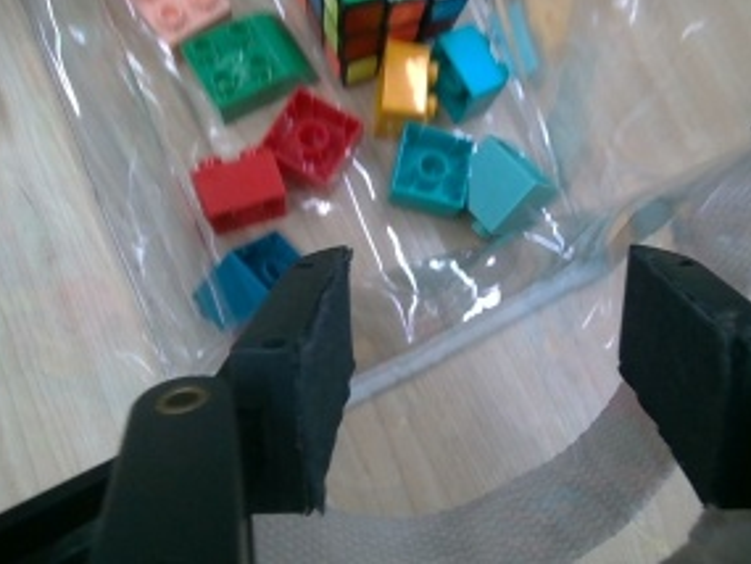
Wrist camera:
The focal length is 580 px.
Sliding the small teal brick at (433,151) straight sideways in the image until it meets the green brick at (249,61), which direction would it travel: right or left?
left

Someone faces the lens and wants the small teal brick at (433,151). Starting from the green brick at (249,61), which way should they reach, their right or left?
left

If you crop this photo from the bottom edge upward, is the small teal brick at (433,151) the last of the two to be cut away, compared with the green brick at (249,61)?
no

If the items were numbered upward starting from the bottom of the picture, which of the green brick at (249,61) or the small teal brick at (433,151) gets the smaller number?
the small teal brick

